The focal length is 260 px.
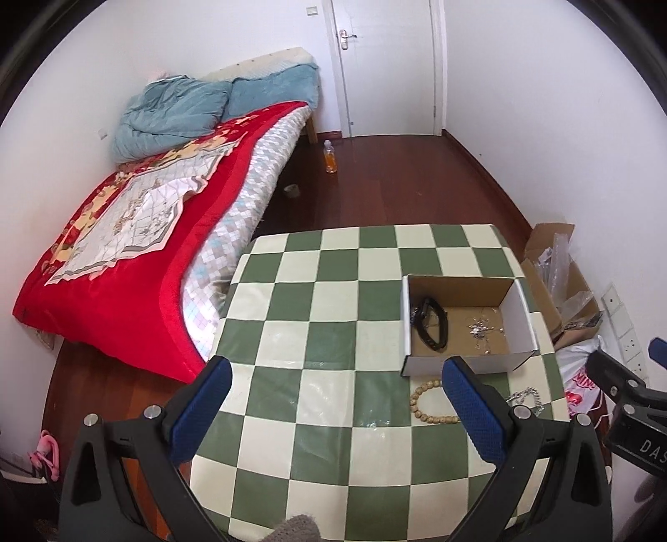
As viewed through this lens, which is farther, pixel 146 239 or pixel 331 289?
pixel 146 239

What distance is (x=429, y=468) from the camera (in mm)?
242

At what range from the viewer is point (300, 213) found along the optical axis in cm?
137.8

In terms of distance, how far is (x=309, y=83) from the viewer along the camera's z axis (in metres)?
1.50

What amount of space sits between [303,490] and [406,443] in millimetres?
145

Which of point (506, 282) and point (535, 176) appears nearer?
point (506, 282)

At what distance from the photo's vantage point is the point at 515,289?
31.7 centimetres

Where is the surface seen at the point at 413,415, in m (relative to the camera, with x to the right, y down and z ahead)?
(0.102, 0.174, 0.291)

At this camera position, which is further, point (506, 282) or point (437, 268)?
point (437, 268)

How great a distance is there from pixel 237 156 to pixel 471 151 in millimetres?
1660

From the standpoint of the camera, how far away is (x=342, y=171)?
165.8cm

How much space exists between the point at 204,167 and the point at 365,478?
1.02 metres

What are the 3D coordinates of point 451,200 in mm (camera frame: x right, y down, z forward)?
(674, -474, 1322)

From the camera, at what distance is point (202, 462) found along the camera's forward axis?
26.5 cm

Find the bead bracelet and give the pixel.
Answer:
(432,402)

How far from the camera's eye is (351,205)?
1.37m

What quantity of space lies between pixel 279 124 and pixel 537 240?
1.30m

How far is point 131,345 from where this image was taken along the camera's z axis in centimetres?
52.9
